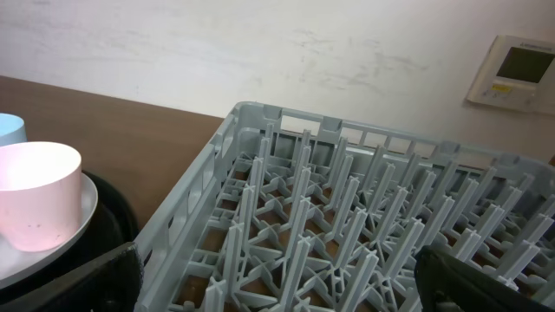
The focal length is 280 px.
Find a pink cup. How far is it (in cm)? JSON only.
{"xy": [39, 164], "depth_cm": 27.3}
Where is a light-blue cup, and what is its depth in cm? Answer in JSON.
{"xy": [14, 137], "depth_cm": 27.9}
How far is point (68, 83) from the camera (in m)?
0.631
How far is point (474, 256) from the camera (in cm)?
35.4
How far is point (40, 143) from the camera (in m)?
0.270
